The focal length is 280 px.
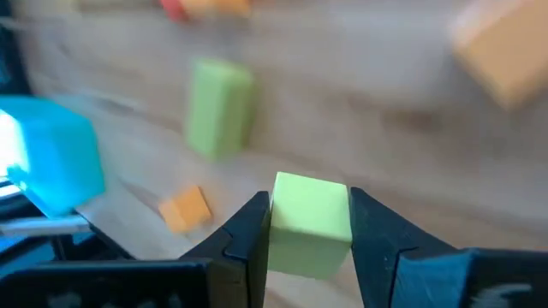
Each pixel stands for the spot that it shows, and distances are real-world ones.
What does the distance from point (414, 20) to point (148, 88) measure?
240 mm

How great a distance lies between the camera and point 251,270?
0.071 meters

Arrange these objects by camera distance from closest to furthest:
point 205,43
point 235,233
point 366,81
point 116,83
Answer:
point 235,233 < point 366,81 < point 205,43 < point 116,83

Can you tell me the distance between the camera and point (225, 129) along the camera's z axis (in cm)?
19.0

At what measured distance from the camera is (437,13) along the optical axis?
0.414ft

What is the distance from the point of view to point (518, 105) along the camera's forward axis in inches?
4.68

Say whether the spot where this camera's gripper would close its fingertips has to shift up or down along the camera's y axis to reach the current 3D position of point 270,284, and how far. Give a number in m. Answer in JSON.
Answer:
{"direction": "down", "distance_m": 0.097}

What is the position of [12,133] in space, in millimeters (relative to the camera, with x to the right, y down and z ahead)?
(-340, -27, 351)

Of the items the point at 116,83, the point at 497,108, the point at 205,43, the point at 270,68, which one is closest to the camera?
the point at 497,108

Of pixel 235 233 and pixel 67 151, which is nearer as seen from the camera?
pixel 235 233

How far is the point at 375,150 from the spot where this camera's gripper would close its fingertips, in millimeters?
71

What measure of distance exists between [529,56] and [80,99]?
45.7 centimetres

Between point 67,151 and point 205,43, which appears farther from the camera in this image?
point 67,151

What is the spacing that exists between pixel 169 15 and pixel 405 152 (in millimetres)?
209

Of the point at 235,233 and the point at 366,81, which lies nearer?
the point at 235,233

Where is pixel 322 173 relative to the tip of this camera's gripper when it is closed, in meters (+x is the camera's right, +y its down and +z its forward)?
(0.018, -0.006, 0.076)

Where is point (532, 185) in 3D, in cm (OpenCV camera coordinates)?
(11.4, 1.4, 12.4)

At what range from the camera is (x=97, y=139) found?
14.65 inches

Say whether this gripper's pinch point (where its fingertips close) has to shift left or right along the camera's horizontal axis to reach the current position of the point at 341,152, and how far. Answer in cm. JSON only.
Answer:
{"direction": "right", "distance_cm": 2.8}

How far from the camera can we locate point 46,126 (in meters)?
0.327

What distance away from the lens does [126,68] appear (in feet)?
0.942

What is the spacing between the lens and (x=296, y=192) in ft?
0.326

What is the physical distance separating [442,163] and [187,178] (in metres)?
0.220

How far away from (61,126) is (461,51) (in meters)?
0.406

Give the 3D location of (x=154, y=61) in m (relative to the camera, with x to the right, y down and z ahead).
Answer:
(-0.115, -0.087, 0.256)

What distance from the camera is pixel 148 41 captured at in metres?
0.253

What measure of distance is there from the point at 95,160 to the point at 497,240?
0.421 meters
